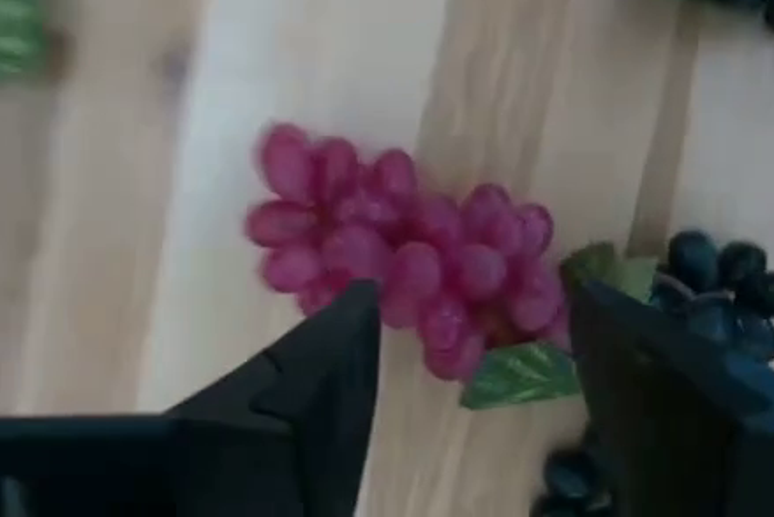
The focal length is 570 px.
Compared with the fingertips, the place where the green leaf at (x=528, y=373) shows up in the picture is lower.
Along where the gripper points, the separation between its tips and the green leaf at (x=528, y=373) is 6 centimetres.
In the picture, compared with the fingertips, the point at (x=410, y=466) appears lower.
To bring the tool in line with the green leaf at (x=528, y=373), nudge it right.
